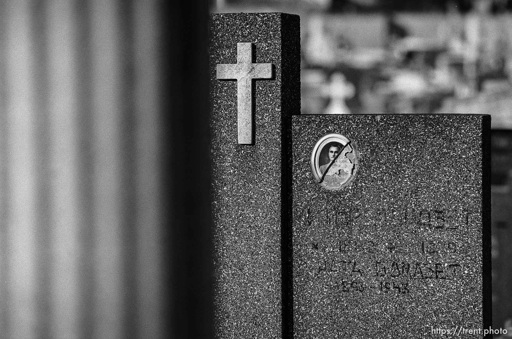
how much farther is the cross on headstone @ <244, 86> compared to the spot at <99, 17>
0.97 m
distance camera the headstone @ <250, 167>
1.86 m
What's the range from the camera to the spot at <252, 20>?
1.84 m
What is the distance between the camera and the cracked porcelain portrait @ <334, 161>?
1.84 m
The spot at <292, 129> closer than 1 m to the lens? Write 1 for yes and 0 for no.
0
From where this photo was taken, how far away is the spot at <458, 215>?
1.77 m
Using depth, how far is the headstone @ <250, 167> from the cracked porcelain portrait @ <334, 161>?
0.17 m
